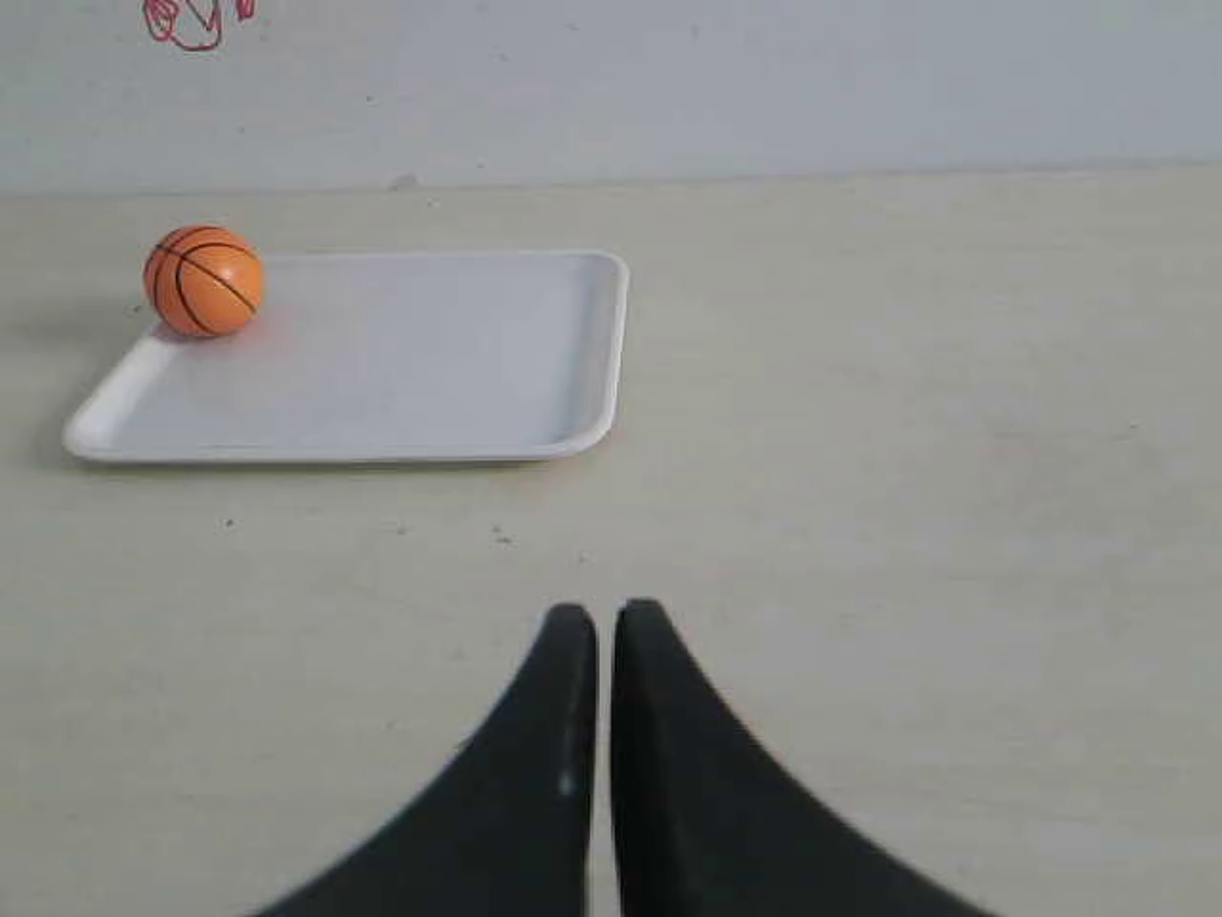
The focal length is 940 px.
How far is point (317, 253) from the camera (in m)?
0.60
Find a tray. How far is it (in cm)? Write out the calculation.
Pixel: (375, 358)
Opposite edges: (126, 357), (619, 357)
Apparent span = 619 − 126 = 493 px
Physical span ≈ 25.9 cm
Distance from the camera = focal length × physical span / apparent span = 940 × 25.9 / 493 = 49.4 cm
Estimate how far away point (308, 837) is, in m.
0.28
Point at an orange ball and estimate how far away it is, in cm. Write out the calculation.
Pixel: (201, 272)
Opposite edges: (203, 226), (203, 337)
Apparent span = 337 − 226 = 111 px
Physical span ≈ 5.8 cm
Distance from the camera = focal length × physical span / apparent span = 940 × 5.8 / 111 = 49.1 cm
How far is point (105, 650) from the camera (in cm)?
34.8
